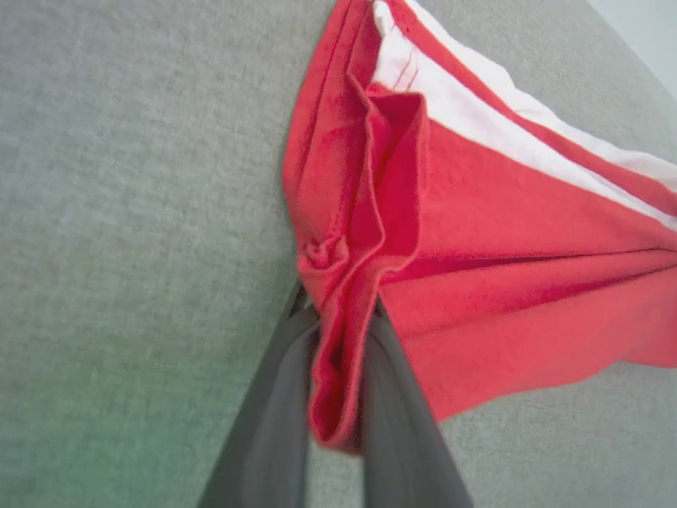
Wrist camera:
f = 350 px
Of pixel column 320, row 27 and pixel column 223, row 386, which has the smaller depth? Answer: Pixel column 223, row 386, by the look of it.
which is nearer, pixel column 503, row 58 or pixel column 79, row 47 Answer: Pixel column 79, row 47 is closer.
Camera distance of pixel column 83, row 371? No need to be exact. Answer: Its depth is about 3 inches.
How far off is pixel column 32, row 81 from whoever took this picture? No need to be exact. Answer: The camera is 3 inches from pixel column 32, row 81.
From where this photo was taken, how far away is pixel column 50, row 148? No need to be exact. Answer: Roughly 3 inches from the viewpoint.
